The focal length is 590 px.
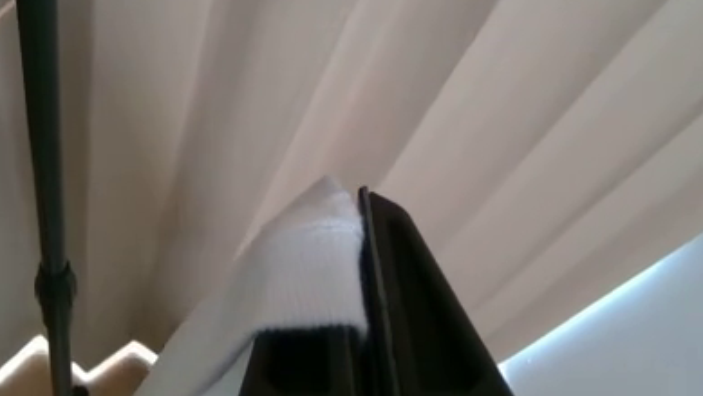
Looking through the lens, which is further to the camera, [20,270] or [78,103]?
[20,270]

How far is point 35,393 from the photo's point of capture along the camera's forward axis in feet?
3.69

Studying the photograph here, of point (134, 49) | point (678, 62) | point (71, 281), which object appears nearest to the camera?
point (71, 281)

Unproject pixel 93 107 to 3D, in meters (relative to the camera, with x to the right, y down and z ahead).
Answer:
(-0.277, -0.098, 0.621)

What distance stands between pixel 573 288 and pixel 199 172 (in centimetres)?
78.7

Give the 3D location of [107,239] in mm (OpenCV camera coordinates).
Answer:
(-358, 61, 841)

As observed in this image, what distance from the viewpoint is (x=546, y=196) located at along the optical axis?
0.93m

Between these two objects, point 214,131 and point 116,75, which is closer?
point 116,75

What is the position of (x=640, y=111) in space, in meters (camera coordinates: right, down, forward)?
(0.379, -0.113, 0.809)

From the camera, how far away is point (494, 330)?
1.30 meters

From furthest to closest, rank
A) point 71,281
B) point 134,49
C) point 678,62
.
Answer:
point 678,62
point 134,49
point 71,281

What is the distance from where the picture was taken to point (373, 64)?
0.70 m

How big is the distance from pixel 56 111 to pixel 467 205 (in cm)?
67.6

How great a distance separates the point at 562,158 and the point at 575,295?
1.492ft

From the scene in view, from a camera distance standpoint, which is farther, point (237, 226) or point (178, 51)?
point (237, 226)

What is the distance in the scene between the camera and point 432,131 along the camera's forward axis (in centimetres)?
76.3

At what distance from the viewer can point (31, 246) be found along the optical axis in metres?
0.91

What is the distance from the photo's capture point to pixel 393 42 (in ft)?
2.25

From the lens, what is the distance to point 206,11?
2.145ft

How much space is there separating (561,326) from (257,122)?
0.89 meters

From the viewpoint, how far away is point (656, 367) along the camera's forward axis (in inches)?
42.64

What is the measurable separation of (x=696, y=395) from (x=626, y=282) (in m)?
0.23

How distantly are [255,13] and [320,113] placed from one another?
139 mm
